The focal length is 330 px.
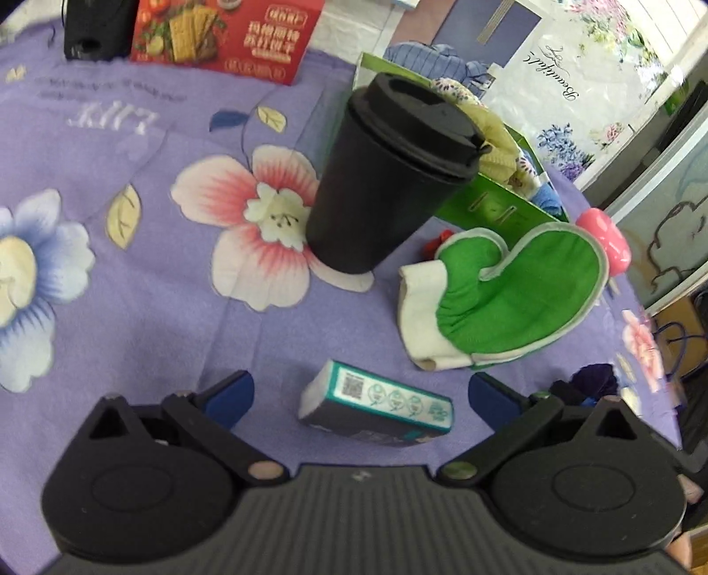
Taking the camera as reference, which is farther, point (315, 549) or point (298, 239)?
point (298, 239)

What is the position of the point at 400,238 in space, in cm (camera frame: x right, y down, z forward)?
(2.3, -3.5, 20.9)

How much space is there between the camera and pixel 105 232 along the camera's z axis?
158mm

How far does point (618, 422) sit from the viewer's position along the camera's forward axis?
0.228 feet

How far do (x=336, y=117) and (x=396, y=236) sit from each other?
0.225m

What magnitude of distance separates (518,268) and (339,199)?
0.164m

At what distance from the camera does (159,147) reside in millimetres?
212

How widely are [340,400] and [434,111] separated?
15.3cm

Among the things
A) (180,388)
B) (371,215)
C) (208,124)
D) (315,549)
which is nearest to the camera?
(315,549)

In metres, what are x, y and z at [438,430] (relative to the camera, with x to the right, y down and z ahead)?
(0.035, 0.064, 0.143)

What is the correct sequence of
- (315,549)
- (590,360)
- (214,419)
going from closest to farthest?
1. (315,549)
2. (214,419)
3. (590,360)

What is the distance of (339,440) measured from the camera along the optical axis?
0.536 feet

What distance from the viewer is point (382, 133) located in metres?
0.147

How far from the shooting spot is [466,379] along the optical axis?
22.7 cm

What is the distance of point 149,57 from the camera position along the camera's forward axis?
0.265 meters

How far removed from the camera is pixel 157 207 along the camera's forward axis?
0.609 ft

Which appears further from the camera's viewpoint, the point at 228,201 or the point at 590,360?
the point at 590,360

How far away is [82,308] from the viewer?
13.1 cm

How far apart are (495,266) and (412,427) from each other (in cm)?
18.8

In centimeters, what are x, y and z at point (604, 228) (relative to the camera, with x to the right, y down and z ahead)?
(20.2, -5.5, 22.0)

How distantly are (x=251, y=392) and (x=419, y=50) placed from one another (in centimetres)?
51.9

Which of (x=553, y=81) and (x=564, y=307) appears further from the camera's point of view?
(x=553, y=81)

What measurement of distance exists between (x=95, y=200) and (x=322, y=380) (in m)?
0.198
